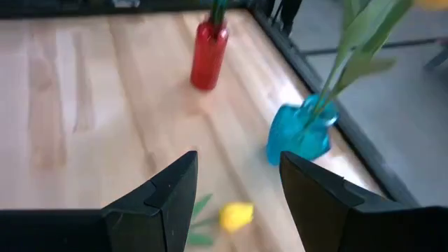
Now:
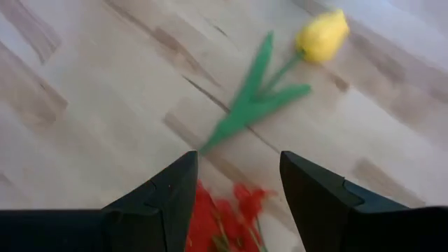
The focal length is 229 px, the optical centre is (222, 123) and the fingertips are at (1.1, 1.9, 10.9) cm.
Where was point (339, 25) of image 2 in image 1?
[246, 213]
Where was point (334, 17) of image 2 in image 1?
[245, 207]
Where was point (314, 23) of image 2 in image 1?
[232, 205]
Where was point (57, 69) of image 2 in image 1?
[78, 142]
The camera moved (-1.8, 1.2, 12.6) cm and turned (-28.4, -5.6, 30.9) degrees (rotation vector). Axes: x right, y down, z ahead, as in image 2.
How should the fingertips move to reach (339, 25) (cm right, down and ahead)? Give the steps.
Match in image 1: (246, 213)
Lens distortion: small
With the camera's turn undone = (246, 213) rotated by (28.4, 5.6, -30.9) degrees = (279, 71)
Parallax in x = 279 − 339 = -60 px
Pixels from centre = 279 − 222 = 57 px
Depth = (focal length × move right − pixels from centre × move ahead) / parallax = (229 × (-1.8) − 57 × 12.6) / (-60) = (-412.2 − 718.2) / (-60) = -1130.4 / (-60) = 18.8 cm
Right of the camera ≈ 9.7 cm
Down from the camera ≈ -8.2 cm
Offset = (right, down, depth) − fingertips = (9.7, -8.2, 18.8) − (1.1, 1.9, 10.9) = (8.6, -10.1, 7.9) cm
Between the fingers? no
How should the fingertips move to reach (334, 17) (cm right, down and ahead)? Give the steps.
Match in image 1: (245, 207)
Lens distortion: small
With the camera's turn undone = (245, 207) rotated by (28.4, 5.6, -30.9) degrees = (275, 66)
Parallax in x = 275 − 334 = -59 px
Pixels from centre = 275 − 222 = 53 px
Depth = (focal length × move right − pixels from centre × move ahead) / parallax = (229 × (-1.8) − 53 × 12.6) / (-59) = (-412.2 − 667.8) / (-59) = -1080 / (-59) = 18.3 cm
Right of the camera = (x − centre x) × depth / focal length = (334 − 222) × 18.3 / 229 = 9.0 cm
Down from the camera = (y − centre y) × depth / focal length = (17 − 123) × 18.3 / 229 = -8.5 cm
Offset = (right, down, depth) − fingertips = (9.0, -8.5, 18.3) − (1.1, 1.9, 10.9) = (7.9, -10.4, 7.4) cm
Between the fingers? no
